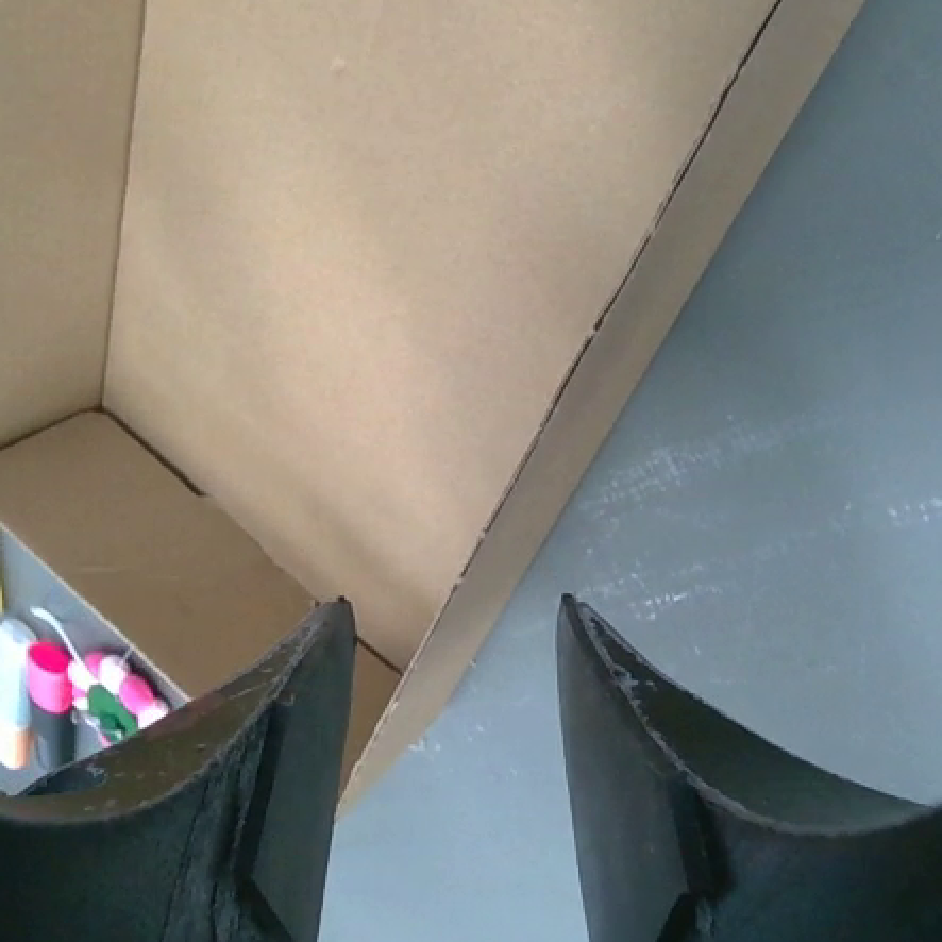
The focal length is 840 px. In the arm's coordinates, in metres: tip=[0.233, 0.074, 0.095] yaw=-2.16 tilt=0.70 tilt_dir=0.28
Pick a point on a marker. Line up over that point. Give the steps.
Marker: pixel (11, 730)
Spot straight below the gripper: (641, 463)
Error right in the picture ≈ -0.357 m
Error up in the picture ≈ -0.245 m
Picture right, in the arm's axes = (cos(yaw), sin(yaw)) = (cos(-2.16), sin(-2.16)) = (-0.556, -0.831)
Picture up, in the arm's axes = (-sin(yaw), cos(yaw)) = (0.831, -0.556)
Move = error right · picture right + error up · picture up = -0.357 · (-0.556, -0.831) + (-0.245) · (0.831, -0.556) = (-0.005, 0.433) m
Goal = tip + move = (0.233, 0.074) + (-0.005, 0.433) = (0.228, 0.507) m
Distance to move = √((-0.005)² + 0.433²) = 0.433 m
Already lined up (within 0.02 m)? 0.433 ≥ 0.02, so no
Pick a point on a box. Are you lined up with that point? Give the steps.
Box: pixel (271, 294)
Spot straight below the gripper: (641, 463)
Error right in the picture ≈ -0.123 m
Error up in the picture ≈ 0.030 m
Picture right, in the arm's axes = (cos(yaw), sin(yaw)) = (cos(-2.16), sin(-2.16)) = (-0.556, -0.831)
Picture up, in the arm's axes = (-sin(yaw), cos(yaw)) = (0.831, -0.556)
Move = error right · picture right + error up · picture up = -0.123 · (-0.556, -0.831) + 0.030 · (0.831, -0.556) = (0.093, 0.086) m
Goal = tip + move = (0.233, 0.074) + (0.093, 0.086) = (0.326, 0.160) m
Distance to move = √(0.093² + 0.086²) = 0.127 m
Lined up (within 0.02 m)? 0.127 ≥ 0.02, so no
